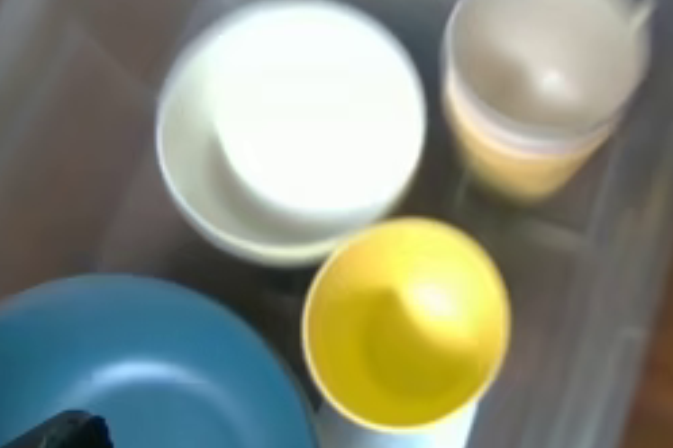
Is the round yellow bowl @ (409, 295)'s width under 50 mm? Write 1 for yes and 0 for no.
0
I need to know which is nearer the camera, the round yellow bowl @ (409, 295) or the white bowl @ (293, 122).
round yellow bowl
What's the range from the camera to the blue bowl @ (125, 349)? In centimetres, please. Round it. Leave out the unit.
38
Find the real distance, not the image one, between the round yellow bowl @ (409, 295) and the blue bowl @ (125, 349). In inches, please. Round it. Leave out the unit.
5
